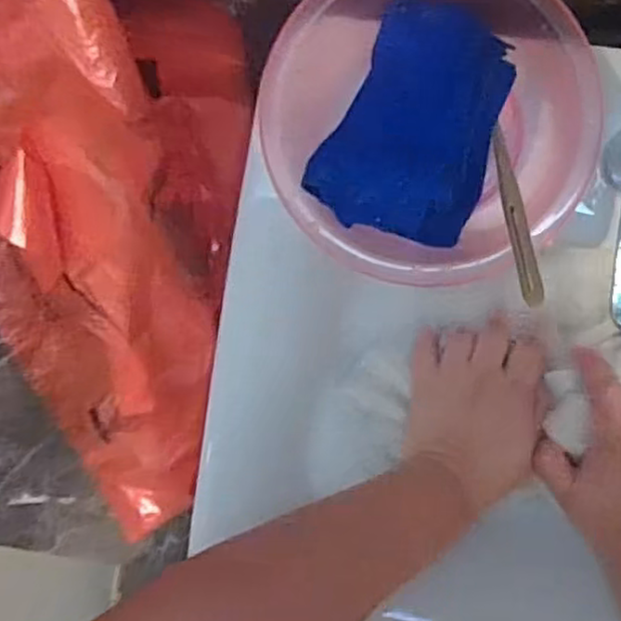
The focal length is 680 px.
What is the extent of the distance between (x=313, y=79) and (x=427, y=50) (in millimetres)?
75

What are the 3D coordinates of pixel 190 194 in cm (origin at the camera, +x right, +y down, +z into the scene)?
(-8.0, -8.7, 52.1)

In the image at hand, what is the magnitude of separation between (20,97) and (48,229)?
0.099 m

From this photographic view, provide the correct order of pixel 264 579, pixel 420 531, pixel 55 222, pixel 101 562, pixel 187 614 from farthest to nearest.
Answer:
pixel 101 562 → pixel 55 222 → pixel 420 531 → pixel 264 579 → pixel 187 614

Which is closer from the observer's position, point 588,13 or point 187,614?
point 187,614

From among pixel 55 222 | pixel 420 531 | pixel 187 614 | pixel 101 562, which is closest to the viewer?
pixel 187 614

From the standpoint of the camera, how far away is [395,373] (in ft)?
1.764

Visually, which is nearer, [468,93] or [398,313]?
[468,93]

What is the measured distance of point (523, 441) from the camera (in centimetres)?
47.6

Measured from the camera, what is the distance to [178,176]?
20.24 inches

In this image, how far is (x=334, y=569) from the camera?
1.409ft

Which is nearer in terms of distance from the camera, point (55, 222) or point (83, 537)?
point (55, 222)

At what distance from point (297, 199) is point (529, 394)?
22.1 cm

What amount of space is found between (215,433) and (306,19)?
29.2 centimetres

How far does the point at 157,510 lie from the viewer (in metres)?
0.647

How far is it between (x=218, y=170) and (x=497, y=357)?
9.98 inches

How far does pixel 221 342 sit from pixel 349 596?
19.0 centimetres

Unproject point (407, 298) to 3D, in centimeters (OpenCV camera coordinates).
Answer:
(7.9, -1.1, 53.3)

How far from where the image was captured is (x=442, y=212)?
417 millimetres

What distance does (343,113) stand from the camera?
432 mm

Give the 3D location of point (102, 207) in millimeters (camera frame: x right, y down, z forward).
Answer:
(-147, -82, 559)

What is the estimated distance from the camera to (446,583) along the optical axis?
0.528 meters

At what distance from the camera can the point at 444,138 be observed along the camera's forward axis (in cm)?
41.7
